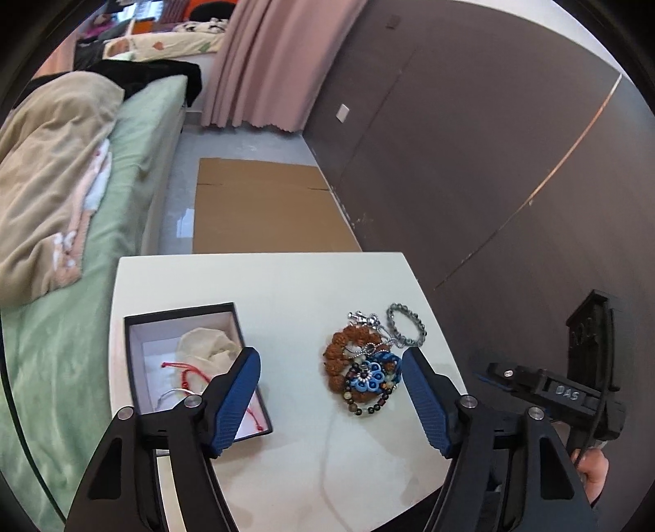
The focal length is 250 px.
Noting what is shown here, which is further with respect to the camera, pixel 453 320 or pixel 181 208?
pixel 181 208

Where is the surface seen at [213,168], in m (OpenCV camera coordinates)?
(-0.563, -0.561, 1.038)

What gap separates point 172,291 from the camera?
0.244m

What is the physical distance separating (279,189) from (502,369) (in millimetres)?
1153

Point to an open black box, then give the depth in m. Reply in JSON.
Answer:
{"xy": [192, 368], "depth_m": 0.196}

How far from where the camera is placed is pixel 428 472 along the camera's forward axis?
0.227 metres

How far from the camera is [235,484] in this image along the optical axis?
0.163 meters

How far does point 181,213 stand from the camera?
2.739 feet

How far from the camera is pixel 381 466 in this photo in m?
0.220

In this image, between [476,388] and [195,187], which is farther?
[195,187]

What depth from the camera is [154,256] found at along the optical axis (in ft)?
0.832

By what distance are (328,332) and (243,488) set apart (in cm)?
20.0

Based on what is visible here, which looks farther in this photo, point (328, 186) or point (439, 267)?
point (328, 186)

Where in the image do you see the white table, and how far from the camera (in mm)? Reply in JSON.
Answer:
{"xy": [286, 286], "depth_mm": 309}

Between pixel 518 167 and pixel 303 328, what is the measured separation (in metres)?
0.655

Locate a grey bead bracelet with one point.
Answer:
(406, 325)

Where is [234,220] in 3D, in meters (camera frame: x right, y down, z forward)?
(-0.368, -0.247, 0.909)

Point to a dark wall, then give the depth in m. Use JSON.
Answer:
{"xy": [491, 163], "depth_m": 0.534}

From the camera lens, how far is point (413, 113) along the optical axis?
28.98 inches

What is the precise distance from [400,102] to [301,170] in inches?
26.39

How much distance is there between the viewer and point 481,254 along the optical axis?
23.93 inches
